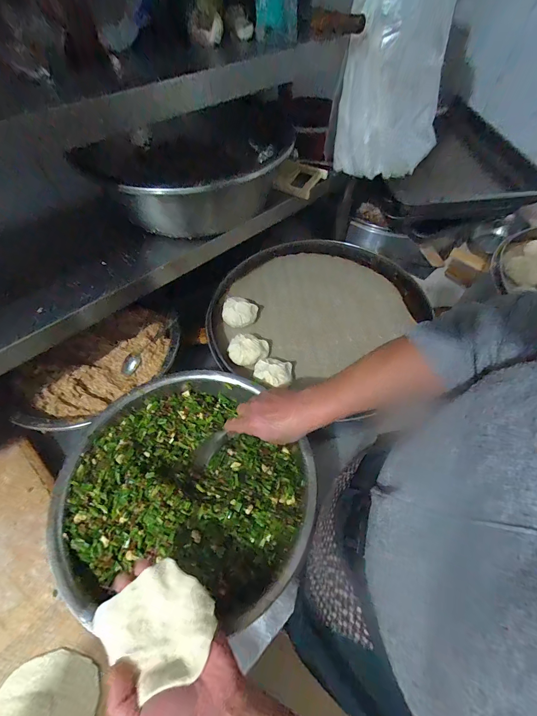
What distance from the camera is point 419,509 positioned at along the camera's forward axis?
0.890 feet

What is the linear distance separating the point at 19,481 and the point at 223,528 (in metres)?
0.407

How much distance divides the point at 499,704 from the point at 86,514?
500 millimetres

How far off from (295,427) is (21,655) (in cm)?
50.0

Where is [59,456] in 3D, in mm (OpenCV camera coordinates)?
(-414, 195, 617)

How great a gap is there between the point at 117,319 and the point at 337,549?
601 millimetres

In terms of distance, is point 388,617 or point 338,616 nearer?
point 388,617

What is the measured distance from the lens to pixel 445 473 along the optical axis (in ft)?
0.887

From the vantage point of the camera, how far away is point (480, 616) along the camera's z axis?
0.617 feet

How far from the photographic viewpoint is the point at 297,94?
74.3cm

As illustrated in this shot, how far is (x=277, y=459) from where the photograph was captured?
21.55 inches

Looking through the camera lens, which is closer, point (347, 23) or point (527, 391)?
point (527, 391)

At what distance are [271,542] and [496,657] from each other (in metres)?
0.332

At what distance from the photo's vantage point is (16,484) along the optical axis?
563 mm

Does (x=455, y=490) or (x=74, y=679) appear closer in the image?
(x=455, y=490)

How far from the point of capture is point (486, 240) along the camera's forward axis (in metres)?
1.075

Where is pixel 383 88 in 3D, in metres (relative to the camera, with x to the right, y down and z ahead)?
(0.230, -0.537, 0.621)

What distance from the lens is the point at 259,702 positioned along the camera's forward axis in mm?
287

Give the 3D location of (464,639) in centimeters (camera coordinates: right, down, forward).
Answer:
(11.9, 17.1, 18.9)

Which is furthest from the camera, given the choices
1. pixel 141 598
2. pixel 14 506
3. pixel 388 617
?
pixel 14 506

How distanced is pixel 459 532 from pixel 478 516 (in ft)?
0.062

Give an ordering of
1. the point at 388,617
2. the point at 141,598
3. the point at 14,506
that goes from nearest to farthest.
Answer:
the point at 388,617
the point at 141,598
the point at 14,506

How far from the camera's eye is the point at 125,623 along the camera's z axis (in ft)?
1.048
